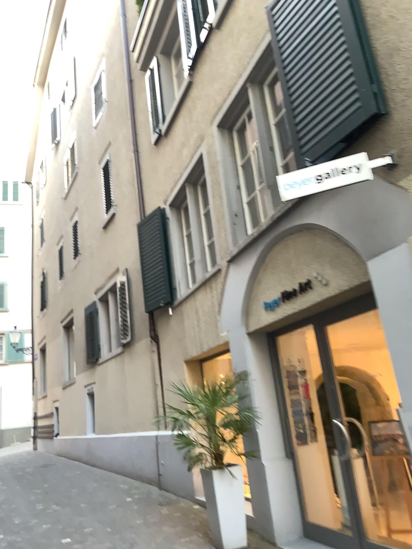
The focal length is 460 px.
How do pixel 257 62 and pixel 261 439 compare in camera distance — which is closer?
pixel 261 439

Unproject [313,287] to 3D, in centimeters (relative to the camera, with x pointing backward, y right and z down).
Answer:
(-373, 86, 12)

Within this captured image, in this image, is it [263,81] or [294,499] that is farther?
[263,81]

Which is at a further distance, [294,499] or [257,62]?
[257,62]

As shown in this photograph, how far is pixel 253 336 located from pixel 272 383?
0.51m

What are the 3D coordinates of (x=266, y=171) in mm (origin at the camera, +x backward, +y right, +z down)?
(-4781, 617, -1056)

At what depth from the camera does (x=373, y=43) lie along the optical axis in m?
2.98

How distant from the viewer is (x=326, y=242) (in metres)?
3.56

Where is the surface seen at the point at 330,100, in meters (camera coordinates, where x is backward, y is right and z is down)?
(-3.17, 0.85, -1.19)

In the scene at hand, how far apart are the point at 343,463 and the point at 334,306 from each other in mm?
1279

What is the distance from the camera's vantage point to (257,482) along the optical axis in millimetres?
4352

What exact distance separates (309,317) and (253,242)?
1.04 metres

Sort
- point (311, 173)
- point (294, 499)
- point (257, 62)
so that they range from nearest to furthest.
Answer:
point (311, 173)
point (294, 499)
point (257, 62)

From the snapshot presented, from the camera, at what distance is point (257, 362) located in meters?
4.66

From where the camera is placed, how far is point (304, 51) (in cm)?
343

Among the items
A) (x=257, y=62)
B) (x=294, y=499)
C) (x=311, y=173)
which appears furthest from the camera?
(x=257, y=62)

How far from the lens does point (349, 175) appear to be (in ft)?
9.35

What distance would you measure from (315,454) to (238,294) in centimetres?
180

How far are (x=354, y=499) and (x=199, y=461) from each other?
4.79ft

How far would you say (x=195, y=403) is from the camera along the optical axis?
4.43 m

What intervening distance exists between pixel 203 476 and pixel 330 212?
8.79ft

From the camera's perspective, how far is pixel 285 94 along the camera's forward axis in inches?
144

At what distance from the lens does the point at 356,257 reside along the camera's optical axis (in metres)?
3.24
